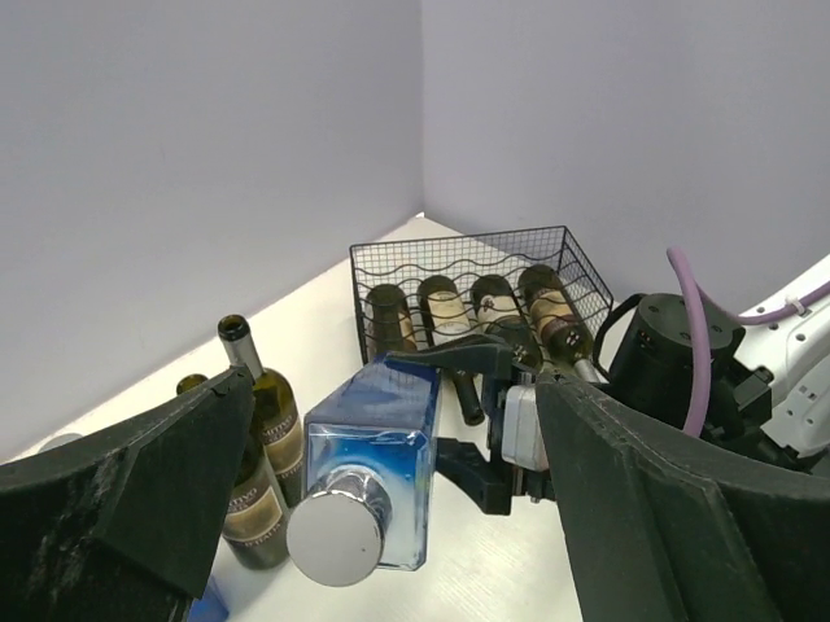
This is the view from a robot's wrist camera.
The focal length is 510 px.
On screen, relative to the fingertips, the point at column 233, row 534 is lower.
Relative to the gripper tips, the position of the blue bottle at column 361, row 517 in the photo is lower.
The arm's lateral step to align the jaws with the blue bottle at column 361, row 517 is 0.5 inches left.
